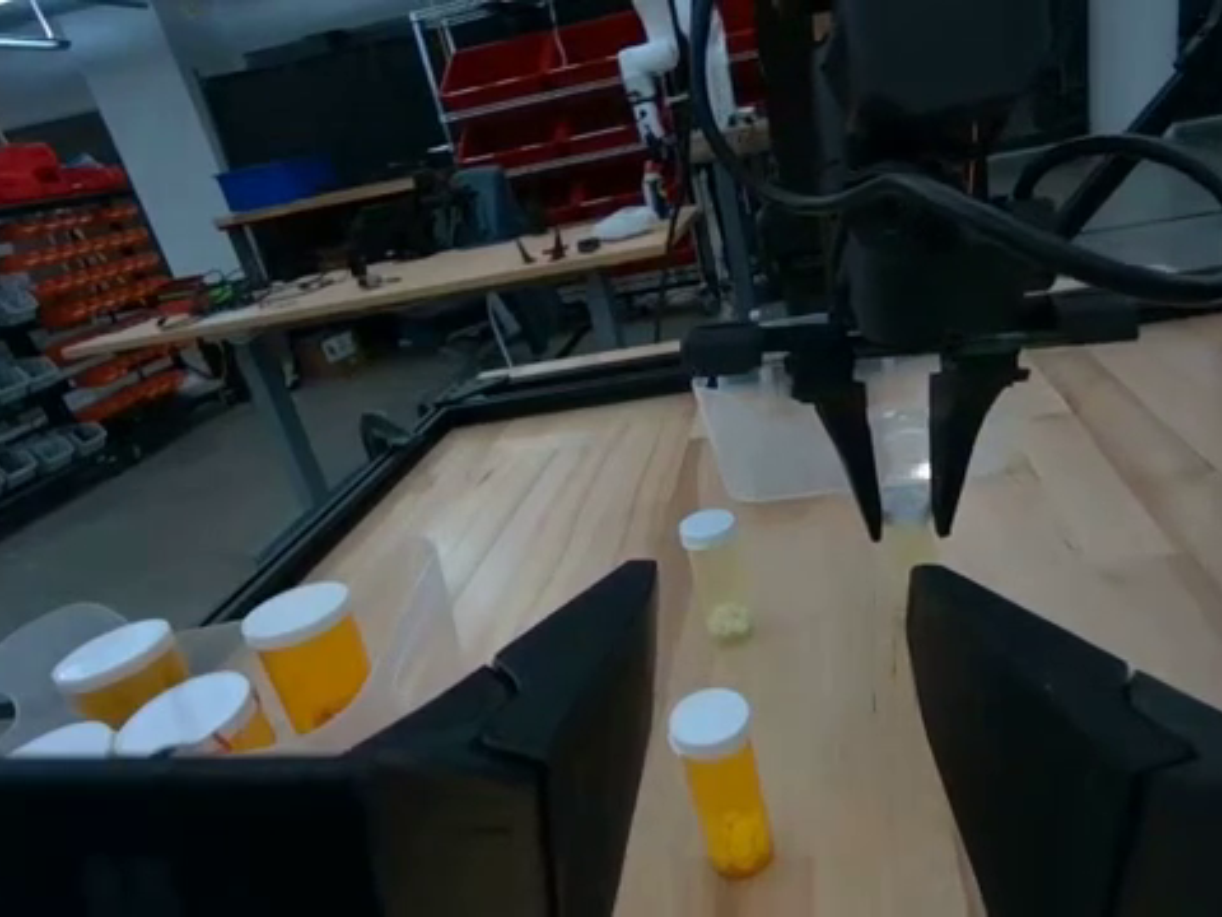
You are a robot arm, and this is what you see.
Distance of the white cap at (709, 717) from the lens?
Measured from the camera, the white cap at (709, 717) is 0.265 m away.

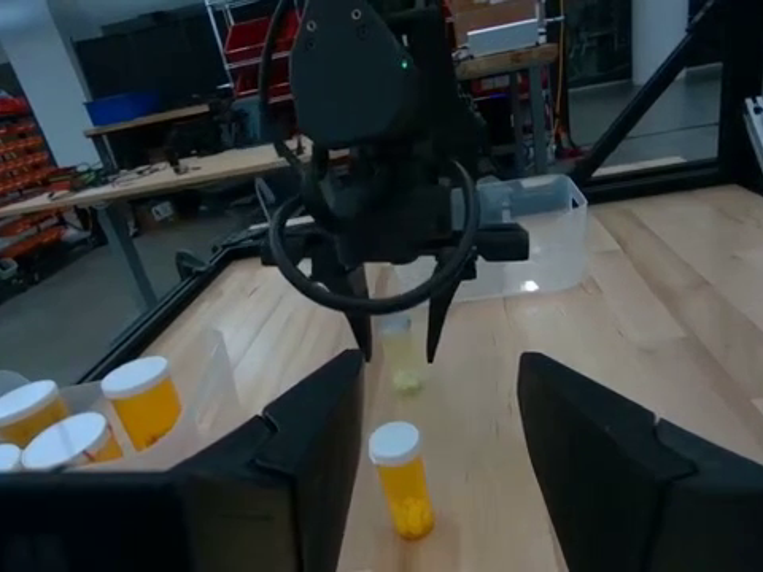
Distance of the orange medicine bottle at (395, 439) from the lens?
Measured from the camera, the orange medicine bottle at (395, 439) is 0.264 m away.

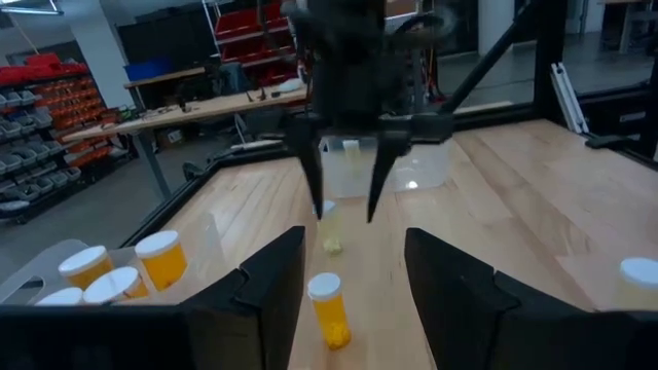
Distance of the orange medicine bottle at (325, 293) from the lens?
Measured from the camera, the orange medicine bottle at (325, 293) is 0.255 m away.

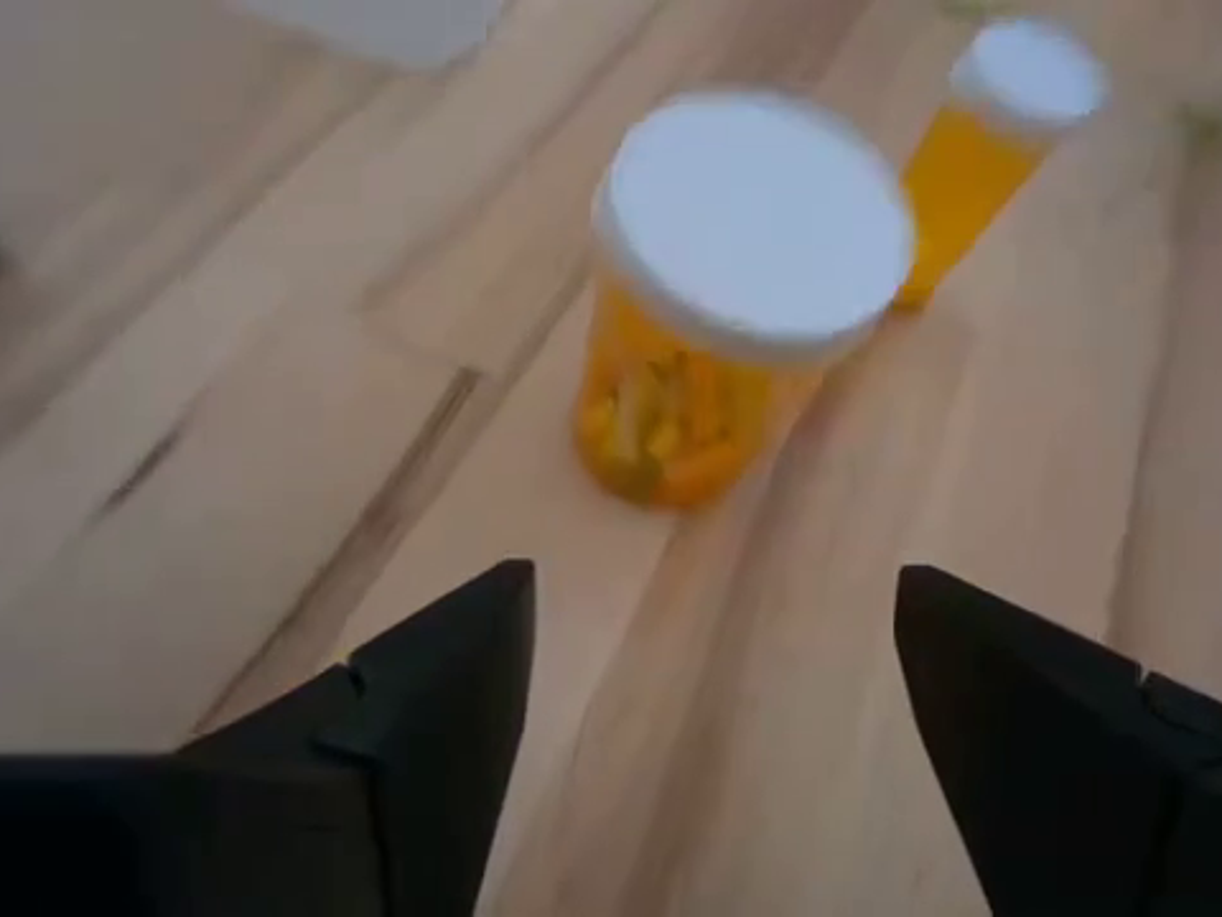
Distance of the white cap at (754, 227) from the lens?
Measured from the camera, the white cap at (754, 227) is 0.121 m away.

